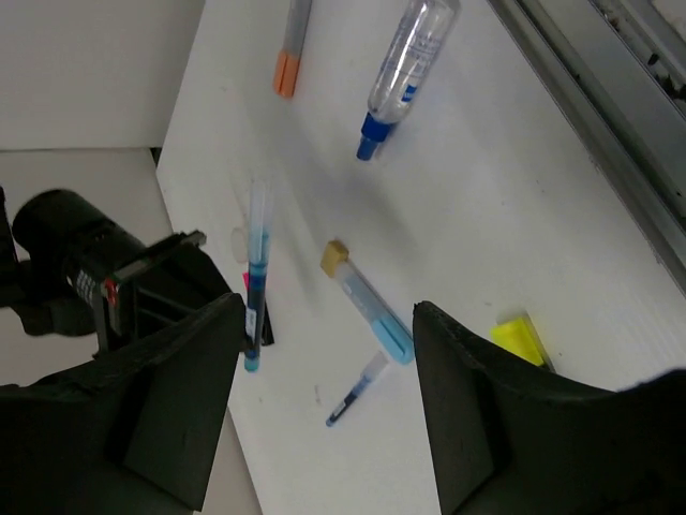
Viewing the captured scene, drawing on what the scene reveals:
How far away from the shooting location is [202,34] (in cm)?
61.6

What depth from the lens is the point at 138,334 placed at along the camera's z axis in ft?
0.89

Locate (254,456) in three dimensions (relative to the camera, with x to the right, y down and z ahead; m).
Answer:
(-0.145, 0.319, 0.684)

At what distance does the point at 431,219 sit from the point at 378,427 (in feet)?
0.72

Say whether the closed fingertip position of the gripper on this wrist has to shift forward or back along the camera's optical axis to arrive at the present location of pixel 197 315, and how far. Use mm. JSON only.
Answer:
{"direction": "back", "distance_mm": 27}

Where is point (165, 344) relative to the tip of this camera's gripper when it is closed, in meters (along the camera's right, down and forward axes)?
(-0.036, 0.003, -0.051)

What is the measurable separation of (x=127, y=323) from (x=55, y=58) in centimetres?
59.7

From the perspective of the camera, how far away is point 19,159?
0.75 metres

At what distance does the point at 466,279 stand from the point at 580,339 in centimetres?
8.6

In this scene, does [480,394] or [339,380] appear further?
[339,380]

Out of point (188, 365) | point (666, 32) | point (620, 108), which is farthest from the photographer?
point (620, 108)

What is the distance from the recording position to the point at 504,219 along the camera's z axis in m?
0.29

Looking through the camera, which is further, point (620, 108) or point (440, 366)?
point (620, 108)

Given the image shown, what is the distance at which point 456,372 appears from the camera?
94mm

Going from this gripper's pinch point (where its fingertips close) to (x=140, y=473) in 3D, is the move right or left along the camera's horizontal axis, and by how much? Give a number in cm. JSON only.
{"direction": "left", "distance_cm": 3.2}

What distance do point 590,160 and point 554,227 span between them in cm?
4.4

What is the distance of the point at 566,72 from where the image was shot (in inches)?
9.58

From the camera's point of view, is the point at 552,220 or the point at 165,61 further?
the point at 165,61

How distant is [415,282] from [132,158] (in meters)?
0.76

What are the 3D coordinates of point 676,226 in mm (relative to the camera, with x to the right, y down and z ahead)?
(171, -18, 214)

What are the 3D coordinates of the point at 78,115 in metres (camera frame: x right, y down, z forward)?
(-0.477, -0.263, 0.751)

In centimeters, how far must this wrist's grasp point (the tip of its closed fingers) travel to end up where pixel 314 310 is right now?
33.6

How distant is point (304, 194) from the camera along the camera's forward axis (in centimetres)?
46.5

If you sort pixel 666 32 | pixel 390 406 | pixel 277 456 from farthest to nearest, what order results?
pixel 277 456
pixel 390 406
pixel 666 32

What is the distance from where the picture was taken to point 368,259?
1.309ft

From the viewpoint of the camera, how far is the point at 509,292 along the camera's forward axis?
0.952 feet

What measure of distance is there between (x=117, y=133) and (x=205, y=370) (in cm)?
87.2
